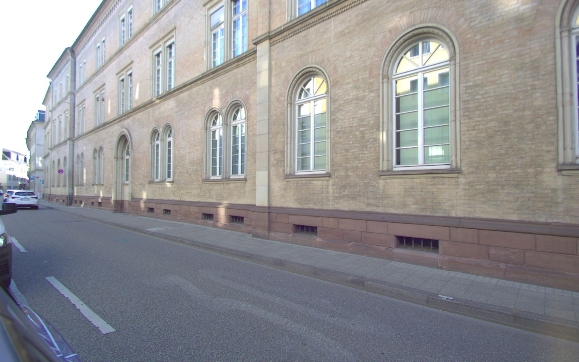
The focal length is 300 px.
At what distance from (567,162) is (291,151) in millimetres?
5635

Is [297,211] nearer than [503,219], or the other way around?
[503,219]

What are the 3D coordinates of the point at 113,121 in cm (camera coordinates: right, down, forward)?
(-1119, -371, 1962)

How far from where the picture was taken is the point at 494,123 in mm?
5080

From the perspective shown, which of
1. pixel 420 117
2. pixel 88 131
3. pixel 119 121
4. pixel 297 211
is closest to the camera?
pixel 420 117

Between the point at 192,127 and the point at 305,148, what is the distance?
6.07 m

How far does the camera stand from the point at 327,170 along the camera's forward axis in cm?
767

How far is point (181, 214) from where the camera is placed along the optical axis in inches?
516

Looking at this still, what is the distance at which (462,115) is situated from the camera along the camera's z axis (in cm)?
542

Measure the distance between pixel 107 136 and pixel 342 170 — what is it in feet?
64.1

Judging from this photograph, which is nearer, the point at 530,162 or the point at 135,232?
the point at 530,162

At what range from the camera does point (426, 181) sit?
5851 mm

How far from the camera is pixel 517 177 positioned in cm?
485

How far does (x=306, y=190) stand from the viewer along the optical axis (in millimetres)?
7903

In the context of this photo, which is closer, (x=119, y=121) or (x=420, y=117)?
(x=420, y=117)

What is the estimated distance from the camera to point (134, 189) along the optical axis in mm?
17183

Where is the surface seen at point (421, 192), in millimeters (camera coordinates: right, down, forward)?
(2675, 243, 5887)

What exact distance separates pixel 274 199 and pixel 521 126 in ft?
19.1

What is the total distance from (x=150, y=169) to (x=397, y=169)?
13244 millimetres

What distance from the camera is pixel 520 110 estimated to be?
4857 millimetres

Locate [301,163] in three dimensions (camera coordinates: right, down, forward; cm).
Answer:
(47, -46, 873)

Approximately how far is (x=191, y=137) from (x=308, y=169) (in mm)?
6283

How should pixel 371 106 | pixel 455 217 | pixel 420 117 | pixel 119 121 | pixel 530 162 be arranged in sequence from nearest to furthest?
pixel 530 162 → pixel 455 217 → pixel 420 117 → pixel 371 106 → pixel 119 121
